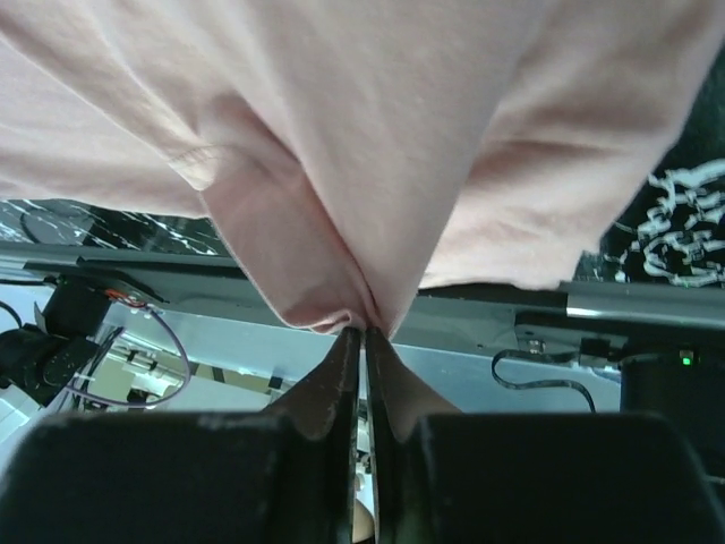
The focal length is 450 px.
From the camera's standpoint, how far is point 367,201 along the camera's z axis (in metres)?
0.154

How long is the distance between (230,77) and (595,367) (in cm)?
33.3

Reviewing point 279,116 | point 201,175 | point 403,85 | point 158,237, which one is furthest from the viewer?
point 158,237

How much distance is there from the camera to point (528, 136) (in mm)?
147

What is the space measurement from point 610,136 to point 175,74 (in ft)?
0.496

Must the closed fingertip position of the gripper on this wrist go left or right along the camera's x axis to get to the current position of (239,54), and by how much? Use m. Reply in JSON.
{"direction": "left", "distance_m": 0.040}

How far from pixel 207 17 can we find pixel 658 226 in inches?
7.53

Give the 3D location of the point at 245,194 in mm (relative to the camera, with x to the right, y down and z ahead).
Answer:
(-50, -34, 182)

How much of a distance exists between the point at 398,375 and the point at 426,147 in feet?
0.252

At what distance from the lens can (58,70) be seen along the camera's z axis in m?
0.169

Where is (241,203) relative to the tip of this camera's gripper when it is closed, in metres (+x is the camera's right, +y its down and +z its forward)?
(-0.049, -0.049, 0.032)

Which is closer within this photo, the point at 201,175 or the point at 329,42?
the point at 329,42

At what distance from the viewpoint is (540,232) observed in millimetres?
181

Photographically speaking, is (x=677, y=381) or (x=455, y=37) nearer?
(x=455, y=37)

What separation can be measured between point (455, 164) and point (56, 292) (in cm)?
54.7

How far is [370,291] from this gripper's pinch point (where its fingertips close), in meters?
0.018

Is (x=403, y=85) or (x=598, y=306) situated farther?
(x=598, y=306)

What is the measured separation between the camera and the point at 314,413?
0.079 meters

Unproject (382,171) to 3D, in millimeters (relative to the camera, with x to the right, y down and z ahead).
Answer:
(5, -35, 149)

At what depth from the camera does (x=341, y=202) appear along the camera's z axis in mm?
158

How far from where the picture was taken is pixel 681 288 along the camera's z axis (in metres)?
0.239

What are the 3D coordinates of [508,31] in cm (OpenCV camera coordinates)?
(3.8, -6.5, 11.7)

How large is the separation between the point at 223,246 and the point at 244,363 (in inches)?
21.37

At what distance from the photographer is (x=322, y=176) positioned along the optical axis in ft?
0.515

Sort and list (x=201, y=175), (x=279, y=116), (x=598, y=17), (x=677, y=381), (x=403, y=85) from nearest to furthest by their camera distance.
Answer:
(x=598, y=17) → (x=403, y=85) → (x=279, y=116) → (x=201, y=175) → (x=677, y=381)

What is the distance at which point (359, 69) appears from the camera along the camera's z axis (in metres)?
0.133

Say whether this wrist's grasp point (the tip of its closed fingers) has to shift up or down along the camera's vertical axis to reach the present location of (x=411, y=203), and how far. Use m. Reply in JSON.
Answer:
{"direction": "up", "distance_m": 0.044}
